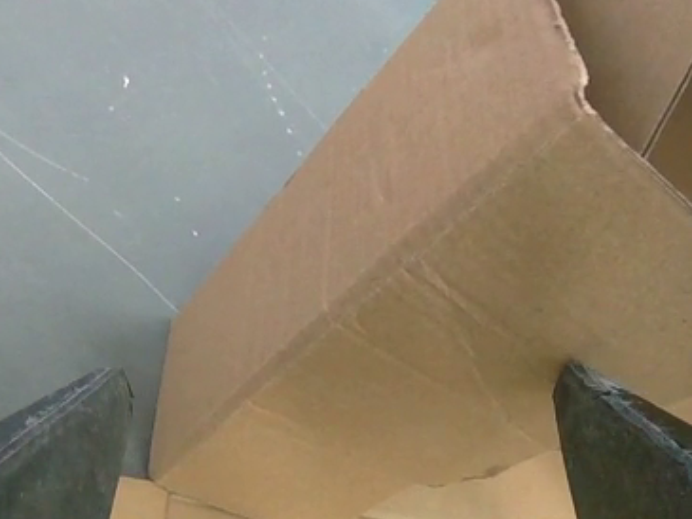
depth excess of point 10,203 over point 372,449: 63 millimeters
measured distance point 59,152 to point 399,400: 177 millimeters
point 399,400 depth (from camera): 173 millimeters
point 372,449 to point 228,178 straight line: 166 millimeters
